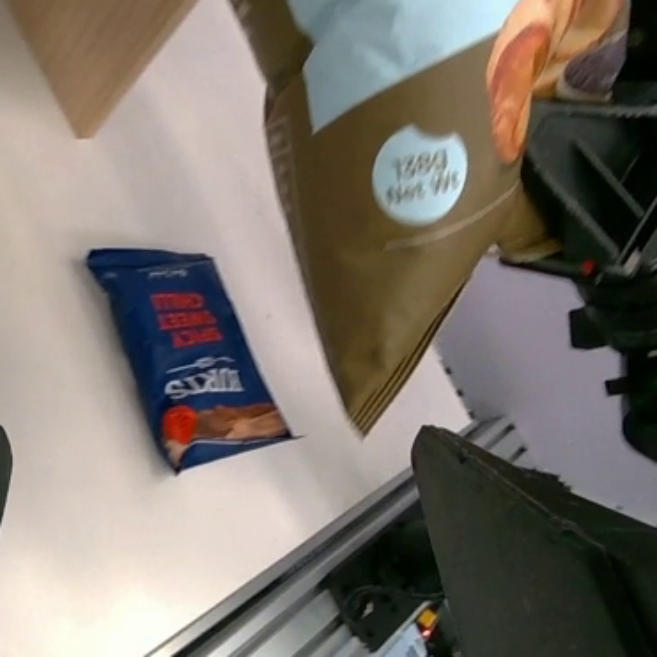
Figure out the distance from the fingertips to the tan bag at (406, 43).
4.6 inches.

